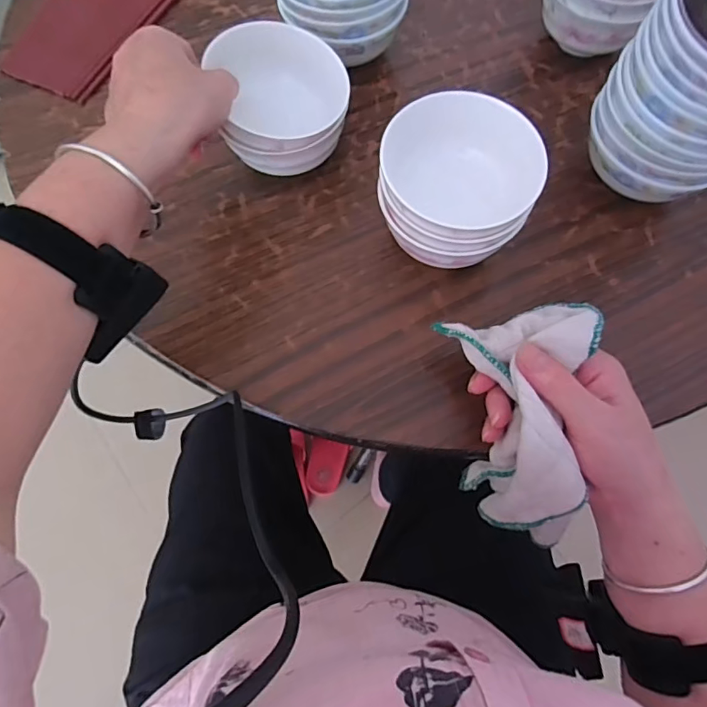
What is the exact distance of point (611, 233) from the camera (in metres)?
0.393

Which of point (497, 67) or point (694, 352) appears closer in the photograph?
point (694, 352)

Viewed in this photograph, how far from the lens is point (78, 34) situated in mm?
474

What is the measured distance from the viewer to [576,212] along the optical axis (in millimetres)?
403

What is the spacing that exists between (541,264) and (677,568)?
0.729 feet

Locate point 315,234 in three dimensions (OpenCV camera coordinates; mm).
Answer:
(-30, -100, 400)

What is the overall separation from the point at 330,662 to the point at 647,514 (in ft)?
0.637

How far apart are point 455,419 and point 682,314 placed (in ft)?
0.662

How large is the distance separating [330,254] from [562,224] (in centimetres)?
19.5

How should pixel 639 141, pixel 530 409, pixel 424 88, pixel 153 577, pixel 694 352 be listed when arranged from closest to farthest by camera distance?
pixel 530 409
pixel 639 141
pixel 694 352
pixel 424 88
pixel 153 577

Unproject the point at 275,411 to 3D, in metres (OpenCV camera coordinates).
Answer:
(-0.054, 0.039, 0.352)

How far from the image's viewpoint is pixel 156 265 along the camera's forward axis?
393 mm

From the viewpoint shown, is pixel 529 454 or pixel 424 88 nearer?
pixel 529 454

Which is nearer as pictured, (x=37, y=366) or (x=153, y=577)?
(x=37, y=366)

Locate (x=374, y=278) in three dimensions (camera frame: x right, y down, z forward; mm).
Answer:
(17, -60, 383)

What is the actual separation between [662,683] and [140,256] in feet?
1.509

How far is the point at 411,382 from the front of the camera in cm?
35.6

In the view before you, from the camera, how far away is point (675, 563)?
0.289 metres

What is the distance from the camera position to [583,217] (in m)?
0.400

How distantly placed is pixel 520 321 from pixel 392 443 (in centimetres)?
11.8

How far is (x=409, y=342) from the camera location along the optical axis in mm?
366

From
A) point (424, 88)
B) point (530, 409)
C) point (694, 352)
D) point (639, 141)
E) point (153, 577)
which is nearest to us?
point (530, 409)

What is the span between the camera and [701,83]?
0.880 feet
